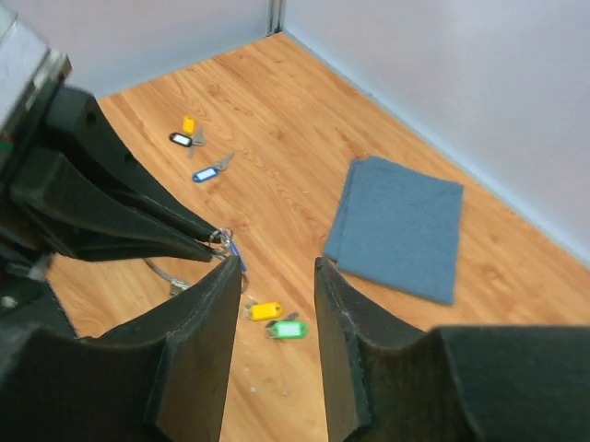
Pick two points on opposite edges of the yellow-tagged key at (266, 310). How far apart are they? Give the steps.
Physical size ~ 4.8 cm
Opposite edges: (249, 313), (282, 309)
Apparent size = sqrt((282 - 249)**2 + (313 - 309)**2) = 33 px
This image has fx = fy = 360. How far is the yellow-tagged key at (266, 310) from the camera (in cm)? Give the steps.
Distance = focal length * physical size / apparent size = 360 * 4.8 / 33 = 52.4 cm
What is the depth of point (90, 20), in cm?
66.8
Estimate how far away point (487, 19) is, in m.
0.580
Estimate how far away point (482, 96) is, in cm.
64.7
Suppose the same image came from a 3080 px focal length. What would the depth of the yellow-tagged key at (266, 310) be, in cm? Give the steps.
Distance = focal length * physical size / apparent size = 3080 * 4.8 / 33 = 448.0 cm
